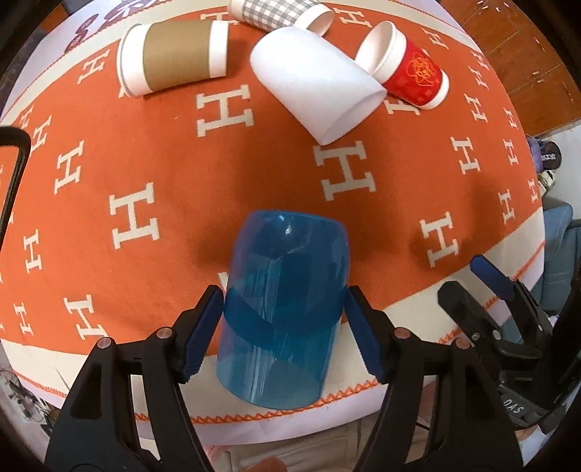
the desk @ x=153, y=153 depth beyond the blue cup @ x=281, y=309 = 5.1 cm
the spot at pixel x=429, y=182 depth beyond the spot at pixel x=340, y=278 = 6.8 cm
the spot at pixel x=218, y=143 observed depth = 15.8 cm
est. distance the spot at pixel x=307, y=140 to the desk @ x=153, y=153 = 12.5 cm
the spot at pixel x=137, y=84 depth estimate = 11.7 cm
the spot at pixel x=191, y=120 depth value = 15.6 cm
